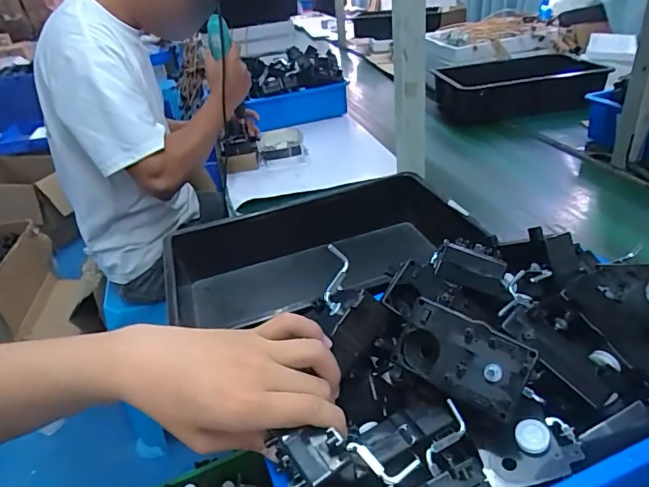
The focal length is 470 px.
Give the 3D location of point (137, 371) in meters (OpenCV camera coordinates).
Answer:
(-0.129, 0.089, 0.324)

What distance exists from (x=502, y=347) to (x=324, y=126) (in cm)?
118.5

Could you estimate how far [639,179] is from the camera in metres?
0.918

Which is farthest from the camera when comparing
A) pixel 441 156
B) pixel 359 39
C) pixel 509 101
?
pixel 359 39

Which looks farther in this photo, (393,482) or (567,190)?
(567,190)

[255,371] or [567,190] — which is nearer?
[255,371]

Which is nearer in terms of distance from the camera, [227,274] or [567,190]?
[227,274]

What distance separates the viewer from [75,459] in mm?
1387

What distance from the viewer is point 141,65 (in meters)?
1.045

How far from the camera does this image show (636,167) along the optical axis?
94.3 centimetres

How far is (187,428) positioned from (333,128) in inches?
47.50

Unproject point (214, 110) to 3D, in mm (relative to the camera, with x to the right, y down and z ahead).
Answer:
(-238, -285, 1051)

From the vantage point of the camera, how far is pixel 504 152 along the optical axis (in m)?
1.109

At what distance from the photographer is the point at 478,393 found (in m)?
0.347

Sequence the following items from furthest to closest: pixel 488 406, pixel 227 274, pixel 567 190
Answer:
pixel 567 190
pixel 227 274
pixel 488 406

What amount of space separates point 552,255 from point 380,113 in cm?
112.5

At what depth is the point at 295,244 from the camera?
0.802 metres

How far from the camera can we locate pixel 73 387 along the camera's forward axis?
341 millimetres

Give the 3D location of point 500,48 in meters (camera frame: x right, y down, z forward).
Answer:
(0.571, -0.627, 1.574)

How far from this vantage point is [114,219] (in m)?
1.037

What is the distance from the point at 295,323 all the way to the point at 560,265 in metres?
0.290

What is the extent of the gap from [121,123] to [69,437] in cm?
107.9

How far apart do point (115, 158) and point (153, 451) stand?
0.893m
